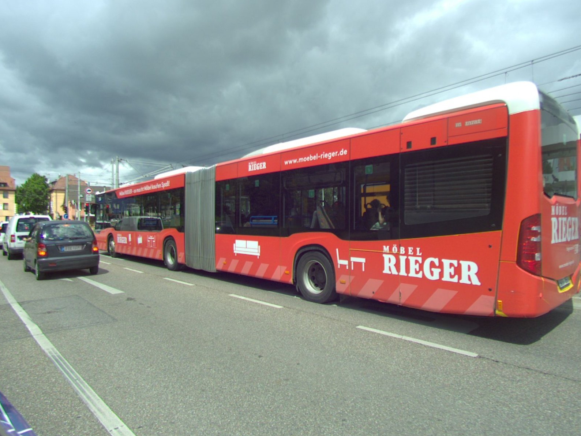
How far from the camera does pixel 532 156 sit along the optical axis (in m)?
4.02

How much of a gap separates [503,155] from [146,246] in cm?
1088

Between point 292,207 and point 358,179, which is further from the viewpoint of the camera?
point 292,207

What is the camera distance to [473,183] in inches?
176

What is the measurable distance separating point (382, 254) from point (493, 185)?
170cm

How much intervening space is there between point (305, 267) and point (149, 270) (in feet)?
21.9

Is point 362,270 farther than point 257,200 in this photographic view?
No

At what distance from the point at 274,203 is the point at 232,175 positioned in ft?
9.35

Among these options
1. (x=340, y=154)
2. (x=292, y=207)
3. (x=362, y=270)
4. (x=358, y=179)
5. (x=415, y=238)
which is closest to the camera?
(x=415, y=238)

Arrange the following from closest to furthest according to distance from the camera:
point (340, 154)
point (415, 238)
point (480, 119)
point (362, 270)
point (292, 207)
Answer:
1. point (480, 119)
2. point (415, 238)
3. point (362, 270)
4. point (340, 154)
5. point (292, 207)

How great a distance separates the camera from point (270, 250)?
7.28m

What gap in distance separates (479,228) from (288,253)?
3.44m

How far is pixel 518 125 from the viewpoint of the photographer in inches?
162

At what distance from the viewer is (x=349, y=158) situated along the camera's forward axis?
5827 mm

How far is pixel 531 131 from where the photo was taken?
4.02 m

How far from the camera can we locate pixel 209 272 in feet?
29.9

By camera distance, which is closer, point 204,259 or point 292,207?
point 204,259

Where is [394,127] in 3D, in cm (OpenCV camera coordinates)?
(149, -126, 524)

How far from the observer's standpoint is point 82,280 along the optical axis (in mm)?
9516

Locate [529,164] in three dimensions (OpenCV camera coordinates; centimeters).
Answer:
(261, -57, 404)

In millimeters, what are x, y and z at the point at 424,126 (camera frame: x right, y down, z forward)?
(1786, -1194, 4906)

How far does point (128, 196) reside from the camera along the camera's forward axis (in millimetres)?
13383

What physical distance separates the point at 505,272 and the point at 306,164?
11.6 ft
